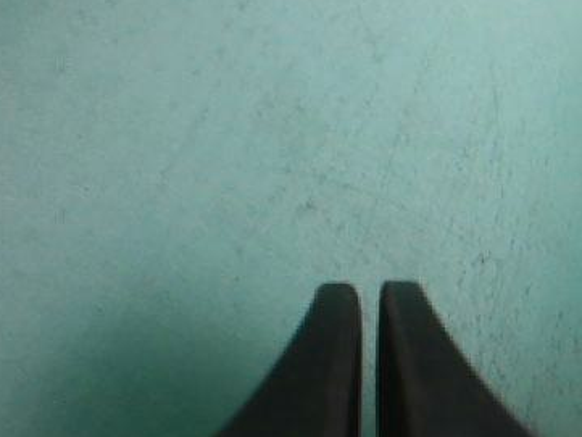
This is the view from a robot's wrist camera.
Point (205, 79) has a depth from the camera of 0.304 m.
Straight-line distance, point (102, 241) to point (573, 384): 0.259 m.
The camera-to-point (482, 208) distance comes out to 0.387 m.
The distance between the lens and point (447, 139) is 0.382 m.
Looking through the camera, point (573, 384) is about 0.408 m away.
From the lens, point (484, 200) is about 0.389 m away.
